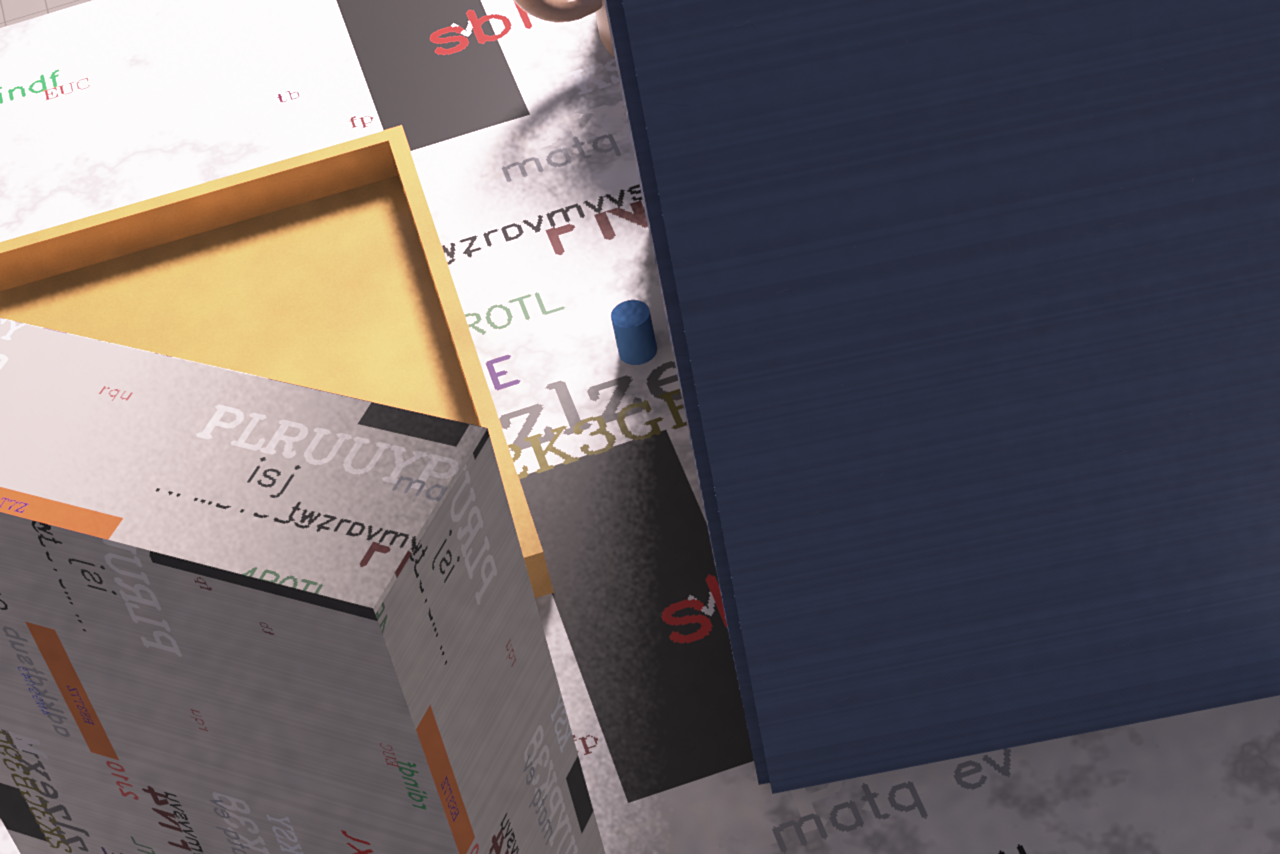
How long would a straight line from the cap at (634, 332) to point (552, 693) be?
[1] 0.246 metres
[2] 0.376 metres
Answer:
1
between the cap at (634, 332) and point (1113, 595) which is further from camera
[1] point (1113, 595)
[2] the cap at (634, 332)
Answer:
2
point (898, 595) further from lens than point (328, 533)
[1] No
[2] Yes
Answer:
2
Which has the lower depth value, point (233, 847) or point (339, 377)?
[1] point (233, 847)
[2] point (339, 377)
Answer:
1
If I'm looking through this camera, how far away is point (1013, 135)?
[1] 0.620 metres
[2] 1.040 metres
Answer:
1
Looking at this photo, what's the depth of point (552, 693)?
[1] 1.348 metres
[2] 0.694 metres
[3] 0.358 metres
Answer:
2
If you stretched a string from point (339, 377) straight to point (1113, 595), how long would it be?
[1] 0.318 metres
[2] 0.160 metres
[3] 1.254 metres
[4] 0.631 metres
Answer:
1
